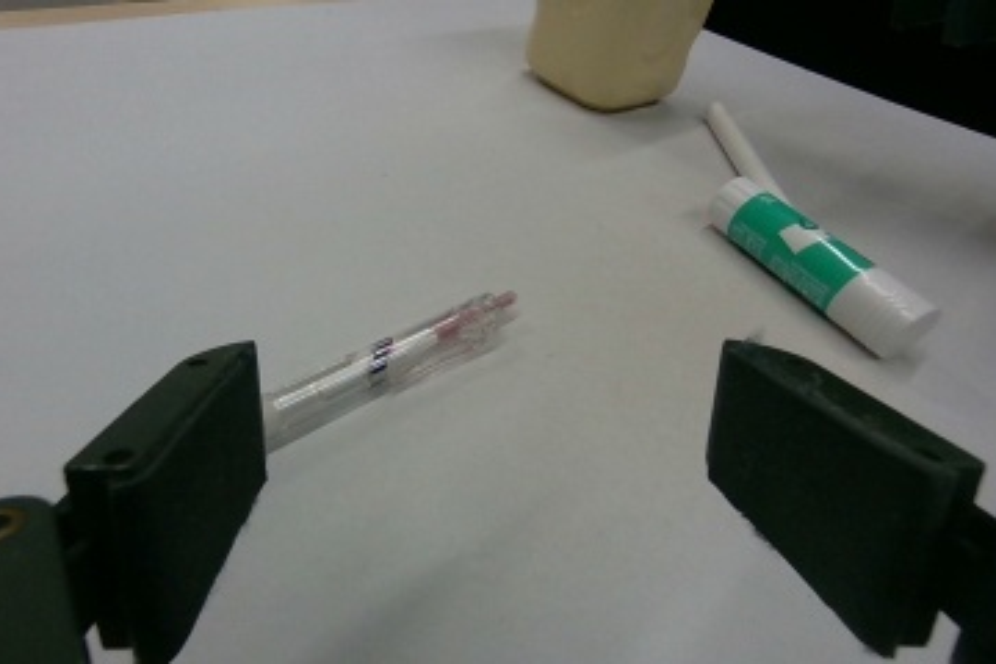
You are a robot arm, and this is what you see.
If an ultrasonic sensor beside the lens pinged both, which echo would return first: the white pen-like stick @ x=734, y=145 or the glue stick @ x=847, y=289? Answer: the glue stick
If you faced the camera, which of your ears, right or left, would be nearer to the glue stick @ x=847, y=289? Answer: left
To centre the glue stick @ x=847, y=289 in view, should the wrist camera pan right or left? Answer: right
